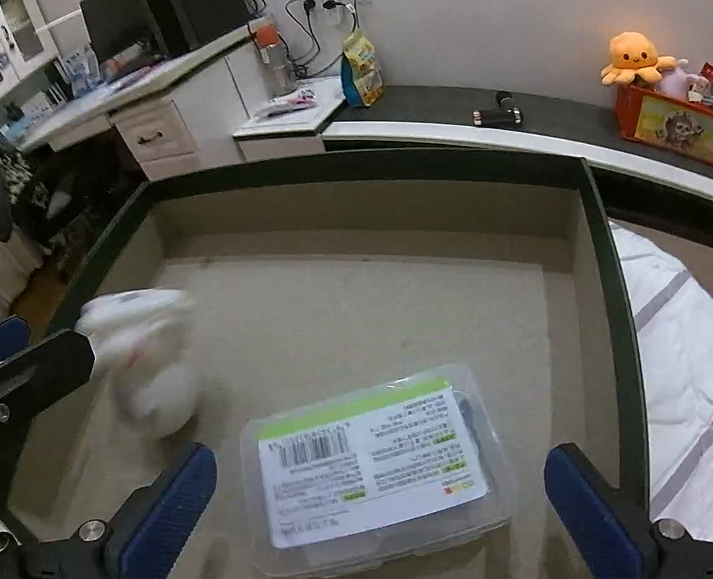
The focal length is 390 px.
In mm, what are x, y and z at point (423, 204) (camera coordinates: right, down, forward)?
(36, -47, 210)

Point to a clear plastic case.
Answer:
(372, 466)

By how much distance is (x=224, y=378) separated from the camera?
0.626 feet

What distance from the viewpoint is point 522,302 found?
182 millimetres

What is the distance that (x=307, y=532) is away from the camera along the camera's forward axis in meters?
0.106

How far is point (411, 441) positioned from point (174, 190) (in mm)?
227

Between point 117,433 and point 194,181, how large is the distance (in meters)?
0.163

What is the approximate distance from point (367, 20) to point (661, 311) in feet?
4.060

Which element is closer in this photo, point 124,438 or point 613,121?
point 124,438

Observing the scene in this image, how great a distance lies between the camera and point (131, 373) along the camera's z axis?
0.148m

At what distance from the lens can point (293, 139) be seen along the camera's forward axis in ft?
3.461

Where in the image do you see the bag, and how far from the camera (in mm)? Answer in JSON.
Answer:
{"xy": [149, 365], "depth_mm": 151}

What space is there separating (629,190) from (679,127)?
0.255m

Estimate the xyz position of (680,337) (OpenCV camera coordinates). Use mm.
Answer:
(162, 19, 147)

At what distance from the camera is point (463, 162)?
0.188m

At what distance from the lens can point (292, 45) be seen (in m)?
1.174

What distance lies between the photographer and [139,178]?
1.931 m

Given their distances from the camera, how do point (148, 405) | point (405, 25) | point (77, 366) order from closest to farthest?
point (77, 366) < point (148, 405) < point (405, 25)

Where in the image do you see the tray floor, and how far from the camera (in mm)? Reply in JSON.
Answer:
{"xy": [360, 294], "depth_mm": 206}

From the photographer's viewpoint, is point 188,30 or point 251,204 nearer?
point 251,204

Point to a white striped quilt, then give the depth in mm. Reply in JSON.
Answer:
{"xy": [704, 377], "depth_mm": 130}
